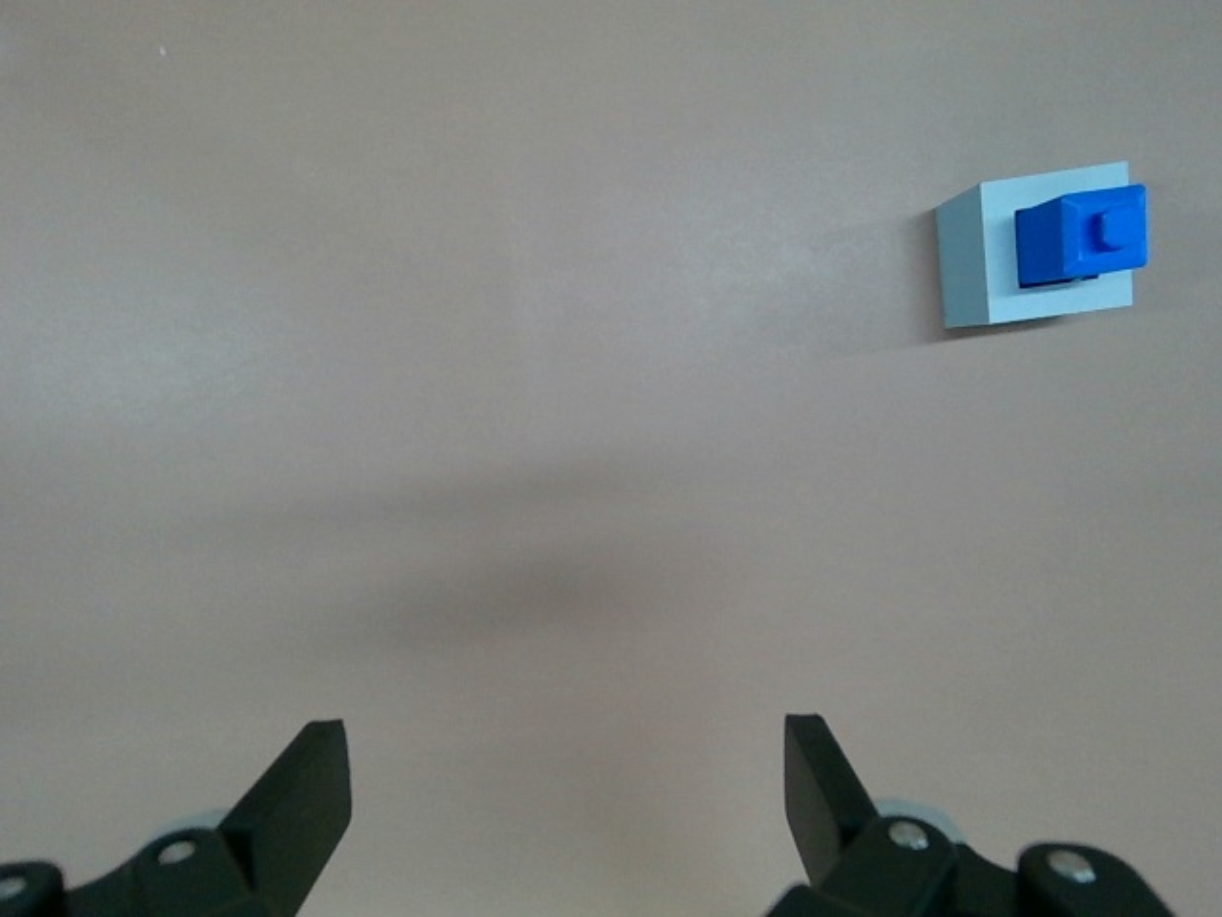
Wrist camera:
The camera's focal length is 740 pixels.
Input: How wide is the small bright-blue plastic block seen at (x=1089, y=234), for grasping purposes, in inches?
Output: 1.9
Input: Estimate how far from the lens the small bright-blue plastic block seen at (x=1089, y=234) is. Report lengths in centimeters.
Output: 41.6
